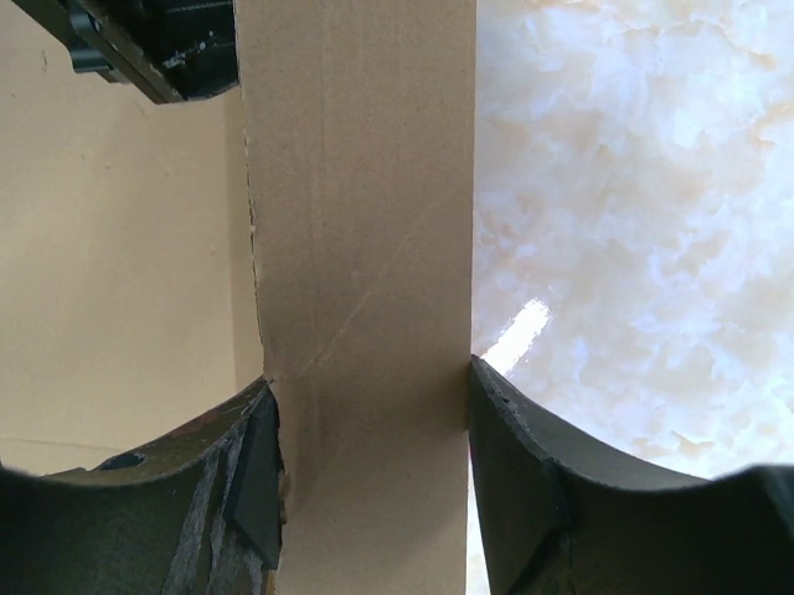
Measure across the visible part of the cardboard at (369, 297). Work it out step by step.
Real size ~ 5.2 cm
Opposite edges: (257, 297), (469, 297)
Apparent size = 469 - 257 = 212 px
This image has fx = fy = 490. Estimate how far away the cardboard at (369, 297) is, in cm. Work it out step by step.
Distance from the camera = focal length * real size / apparent size = 490 * 5.2 / 212 = 12.0 cm
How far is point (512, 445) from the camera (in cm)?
8.7
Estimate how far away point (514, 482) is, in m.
0.09
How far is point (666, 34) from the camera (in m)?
0.26
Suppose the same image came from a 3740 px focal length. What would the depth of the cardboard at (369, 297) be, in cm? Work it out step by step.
Distance from the camera = focal length * real size / apparent size = 3740 * 5.2 / 212 = 91.7 cm
